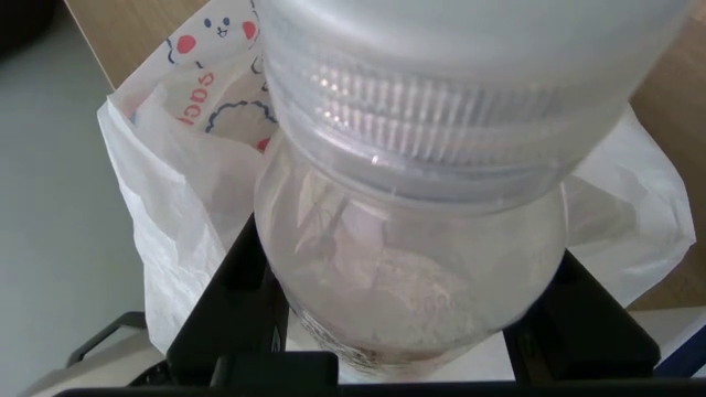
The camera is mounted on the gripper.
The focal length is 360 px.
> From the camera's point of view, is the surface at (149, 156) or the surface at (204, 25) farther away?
surface at (204, 25)
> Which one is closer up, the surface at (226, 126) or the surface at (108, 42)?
surface at (226, 126)
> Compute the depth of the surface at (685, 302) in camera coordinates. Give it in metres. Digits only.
0.225
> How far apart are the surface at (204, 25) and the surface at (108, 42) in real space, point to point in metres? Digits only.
0.190
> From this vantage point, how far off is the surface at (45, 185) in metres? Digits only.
1.045
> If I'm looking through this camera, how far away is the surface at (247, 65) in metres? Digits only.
0.250
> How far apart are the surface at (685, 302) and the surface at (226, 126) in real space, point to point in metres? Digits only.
0.324
